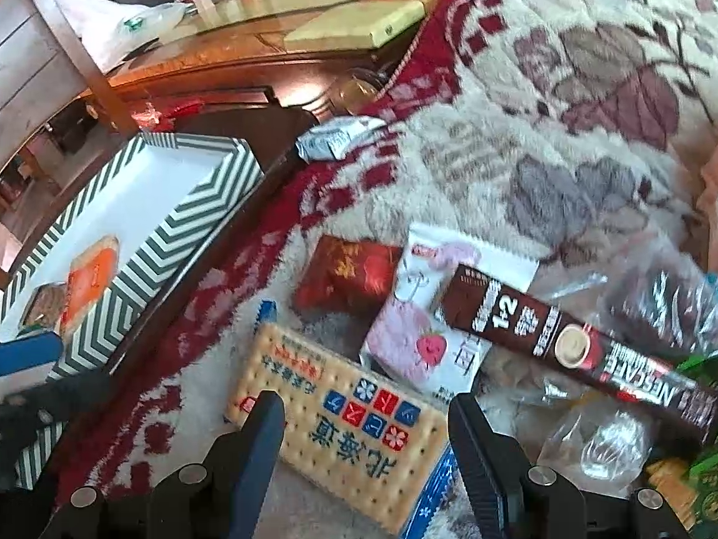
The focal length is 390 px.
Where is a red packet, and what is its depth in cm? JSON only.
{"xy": [348, 271], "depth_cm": 19.2}
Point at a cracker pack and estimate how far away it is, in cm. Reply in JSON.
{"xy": [339, 421], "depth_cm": 15.9}
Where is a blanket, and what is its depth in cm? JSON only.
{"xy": [588, 109], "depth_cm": 27.8}
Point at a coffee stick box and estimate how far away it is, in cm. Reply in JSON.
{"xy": [576, 352], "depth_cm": 13.7}
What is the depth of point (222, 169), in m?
0.254
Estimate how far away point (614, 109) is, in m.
0.264
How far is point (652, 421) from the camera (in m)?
0.128
